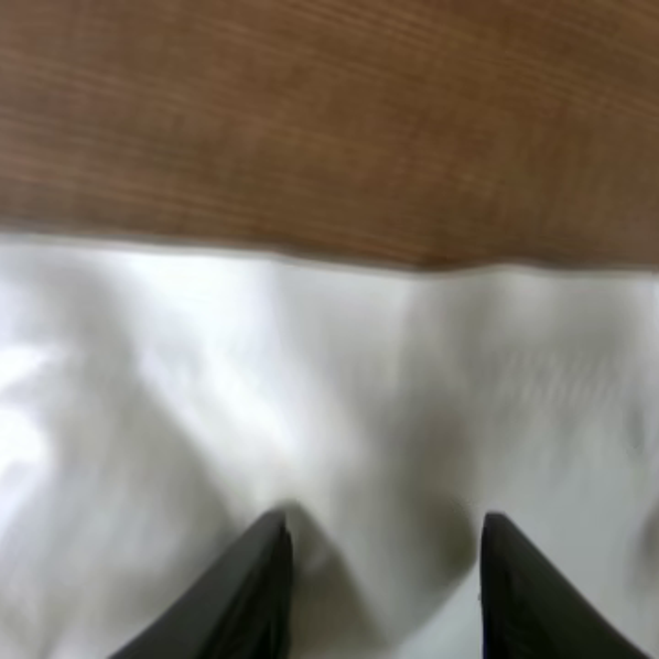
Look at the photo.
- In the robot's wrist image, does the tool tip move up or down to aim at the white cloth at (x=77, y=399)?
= up
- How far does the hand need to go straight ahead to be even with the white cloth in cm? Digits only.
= 0.6
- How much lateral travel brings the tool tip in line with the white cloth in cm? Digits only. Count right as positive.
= -4.7
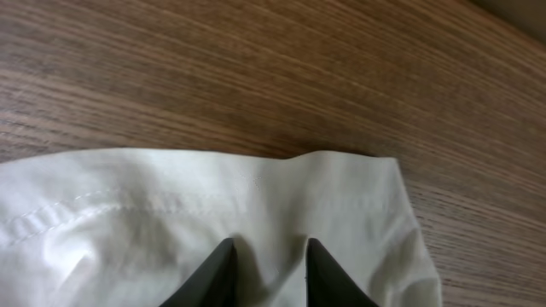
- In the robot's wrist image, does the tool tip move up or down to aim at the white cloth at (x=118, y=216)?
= up
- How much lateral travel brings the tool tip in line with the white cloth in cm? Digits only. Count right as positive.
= -5.0
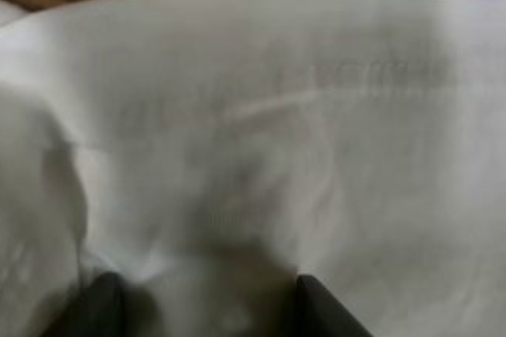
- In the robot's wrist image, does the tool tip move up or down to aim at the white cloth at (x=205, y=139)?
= up
